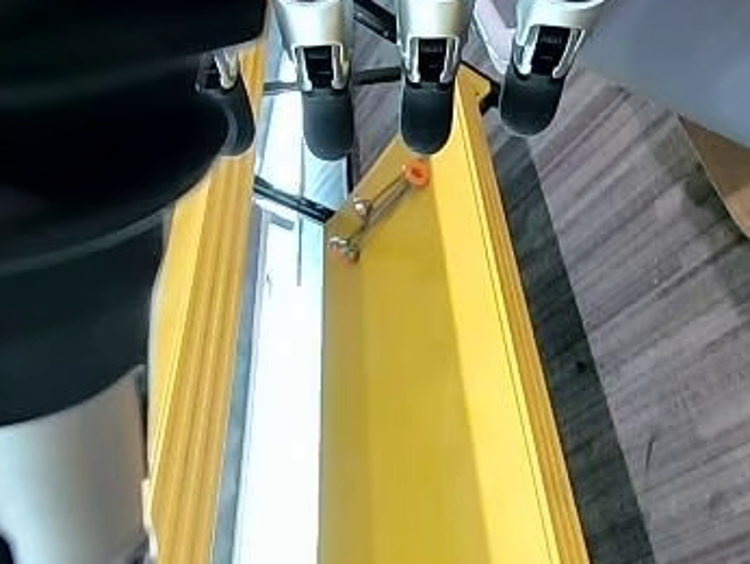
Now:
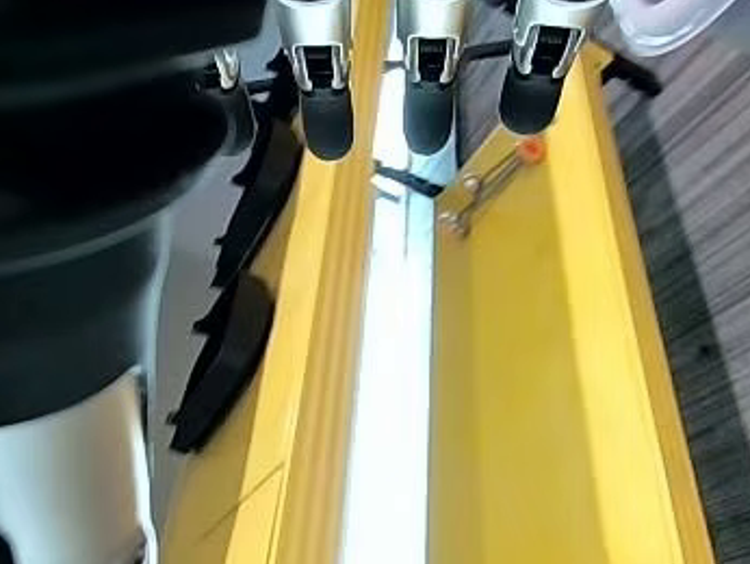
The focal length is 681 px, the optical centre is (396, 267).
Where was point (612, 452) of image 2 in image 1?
[495, 471]
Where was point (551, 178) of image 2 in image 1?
[436, 202]
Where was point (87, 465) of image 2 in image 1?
on the gripper
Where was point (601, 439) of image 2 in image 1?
[485, 458]
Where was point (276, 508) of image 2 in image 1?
hidden
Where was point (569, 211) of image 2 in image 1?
[451, 235]
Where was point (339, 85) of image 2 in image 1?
on the gripper
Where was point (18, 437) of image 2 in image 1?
on the gripper
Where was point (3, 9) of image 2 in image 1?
on the gripper
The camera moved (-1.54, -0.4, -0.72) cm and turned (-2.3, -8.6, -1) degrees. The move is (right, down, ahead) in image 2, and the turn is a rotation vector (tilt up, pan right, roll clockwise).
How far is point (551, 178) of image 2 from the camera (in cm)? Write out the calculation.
Match in image 1: (436, 202)
Lens distortion: small
With the camera's turn undone = (436, 202) rotated by (2.3, 8.6, 1) degrees = (542, 174)
Shift in x = 542 - 551 = -9 px, too small to triangulate
Depth by eye ~ 93.4 cm
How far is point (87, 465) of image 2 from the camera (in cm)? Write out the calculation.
Match in image 1: it moves with the camera, so can't triangulate
Depth by eye ~ 6.7 cm
